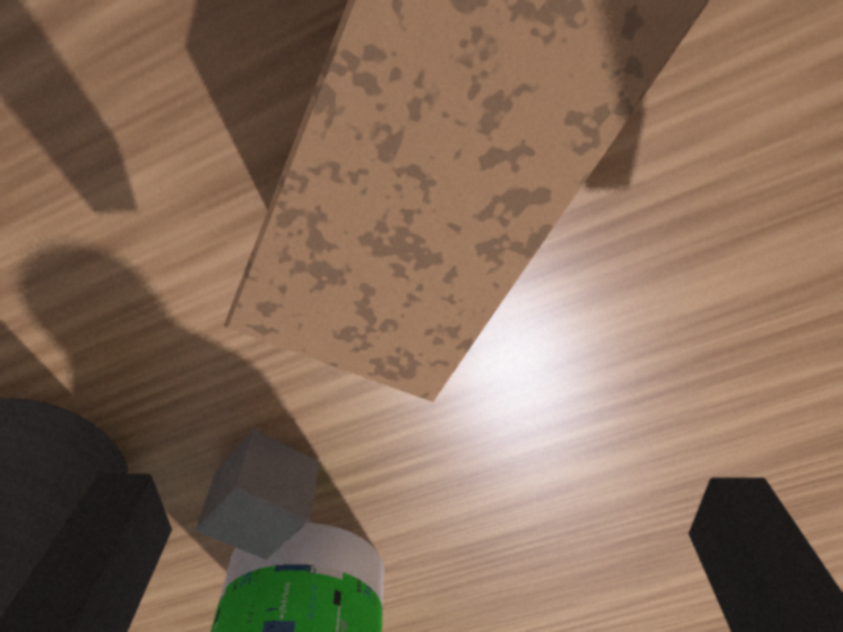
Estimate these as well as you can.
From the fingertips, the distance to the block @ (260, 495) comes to 6.5 centimeters.
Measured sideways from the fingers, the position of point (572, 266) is 3.4 centimeters right.
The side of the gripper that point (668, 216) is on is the right.
